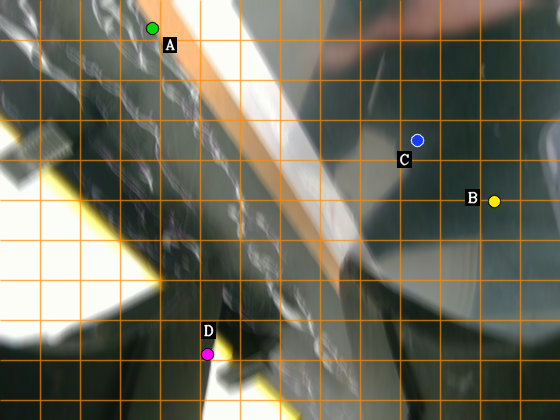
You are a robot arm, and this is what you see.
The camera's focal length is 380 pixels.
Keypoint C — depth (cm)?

Roughly 9.8 cm.

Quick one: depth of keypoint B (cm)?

Roughly 9.9 cm.

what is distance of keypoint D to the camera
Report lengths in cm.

Roughly 12.0 cm.

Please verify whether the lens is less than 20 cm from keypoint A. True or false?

True.

